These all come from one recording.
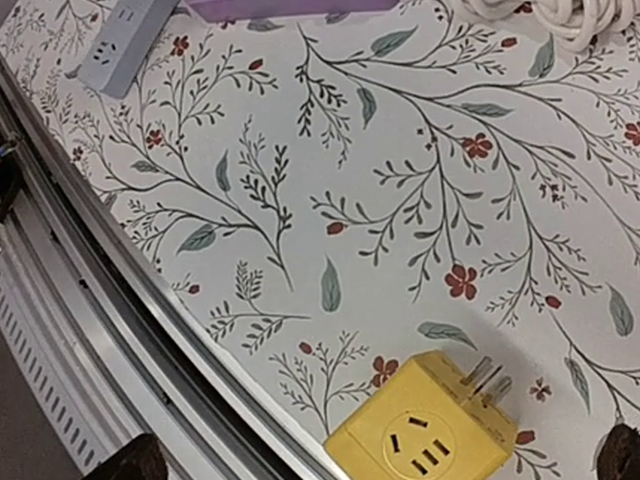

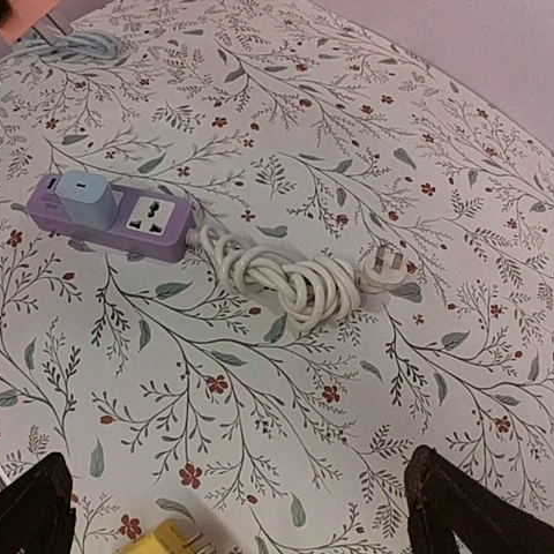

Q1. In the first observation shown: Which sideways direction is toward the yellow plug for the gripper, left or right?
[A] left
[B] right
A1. B

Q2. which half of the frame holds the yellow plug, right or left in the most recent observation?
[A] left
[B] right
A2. A

